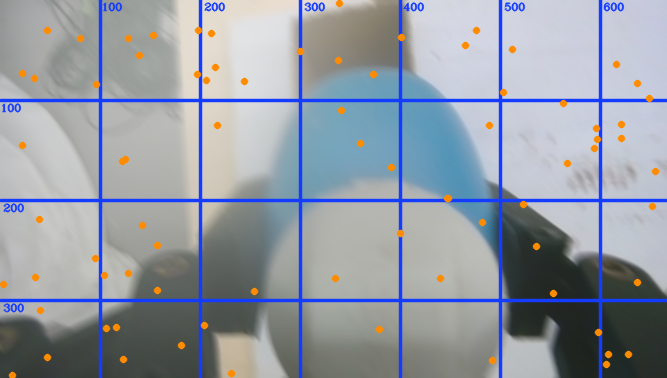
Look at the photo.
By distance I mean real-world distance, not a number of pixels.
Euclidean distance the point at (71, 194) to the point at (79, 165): 114 mm
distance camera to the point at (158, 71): 1184 mm
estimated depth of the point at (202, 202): 492 mm
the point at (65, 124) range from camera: 1315 mm
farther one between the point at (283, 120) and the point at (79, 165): the point at (79, 165)
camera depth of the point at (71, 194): 1236 mm
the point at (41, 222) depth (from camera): 1188 mm
